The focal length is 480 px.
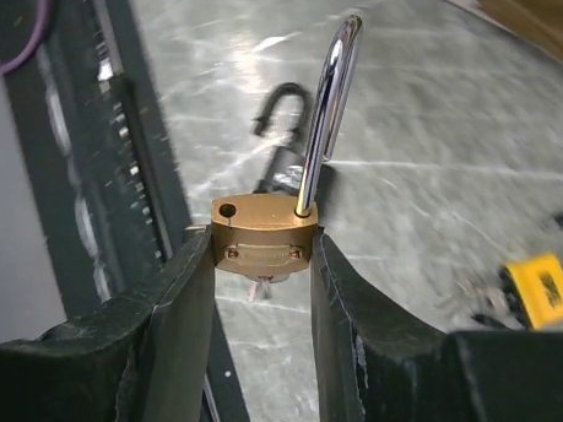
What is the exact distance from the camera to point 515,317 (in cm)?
35.0

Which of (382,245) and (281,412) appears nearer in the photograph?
(382,245)

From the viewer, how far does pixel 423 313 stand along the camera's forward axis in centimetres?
38.1

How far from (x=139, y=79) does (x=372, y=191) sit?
0.777ft

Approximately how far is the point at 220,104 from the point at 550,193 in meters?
0.271

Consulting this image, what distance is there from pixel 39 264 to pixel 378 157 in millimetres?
339

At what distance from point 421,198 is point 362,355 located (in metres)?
0.360

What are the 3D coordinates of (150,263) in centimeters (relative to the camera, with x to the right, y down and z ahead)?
(-11.9, 4.7, 44.1)

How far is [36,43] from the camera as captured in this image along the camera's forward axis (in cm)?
46.0

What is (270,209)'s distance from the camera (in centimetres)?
13.7

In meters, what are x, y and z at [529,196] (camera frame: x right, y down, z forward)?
(0.184, -0.011, 0.357)

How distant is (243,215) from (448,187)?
0.276m

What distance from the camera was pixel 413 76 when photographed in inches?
14.72

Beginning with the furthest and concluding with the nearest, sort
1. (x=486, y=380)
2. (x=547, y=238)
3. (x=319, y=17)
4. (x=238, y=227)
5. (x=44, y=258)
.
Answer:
(x=44, y=258), (x=319, y=17), (x=547, y=238), (x=238, y=227), (x=486, y=380)

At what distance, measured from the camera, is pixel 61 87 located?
1.500 ft

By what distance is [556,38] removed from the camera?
312mm

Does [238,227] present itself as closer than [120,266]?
Yes

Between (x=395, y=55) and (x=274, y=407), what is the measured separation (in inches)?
12.13

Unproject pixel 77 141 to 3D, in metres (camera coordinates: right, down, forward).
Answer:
(-0.194, -0.066, 0.454)

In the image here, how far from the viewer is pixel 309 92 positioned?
0.396 meters

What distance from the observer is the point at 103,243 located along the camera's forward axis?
1.479 feet

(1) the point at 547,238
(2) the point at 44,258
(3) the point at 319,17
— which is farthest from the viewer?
(2) the point at 44,258

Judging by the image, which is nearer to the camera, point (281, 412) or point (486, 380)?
point (486, 380)
